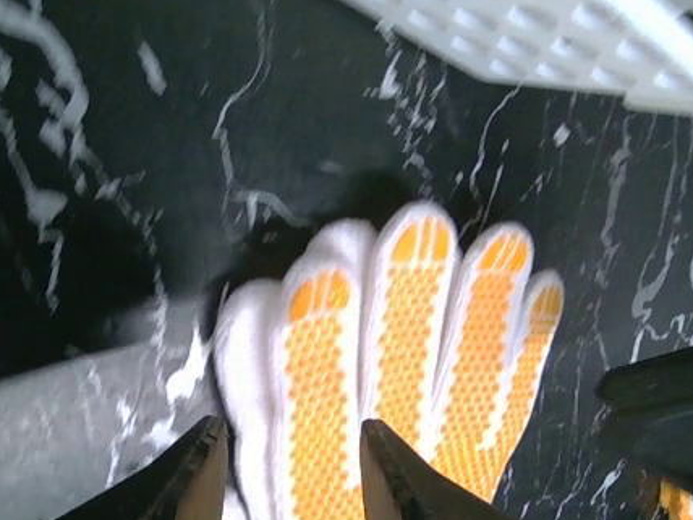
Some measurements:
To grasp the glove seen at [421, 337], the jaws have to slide right.
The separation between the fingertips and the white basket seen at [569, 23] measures 3.9 inches.
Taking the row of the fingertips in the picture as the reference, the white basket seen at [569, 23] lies above it.
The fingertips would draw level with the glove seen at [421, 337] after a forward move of 1.9 inches.
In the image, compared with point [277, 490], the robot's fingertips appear higher.
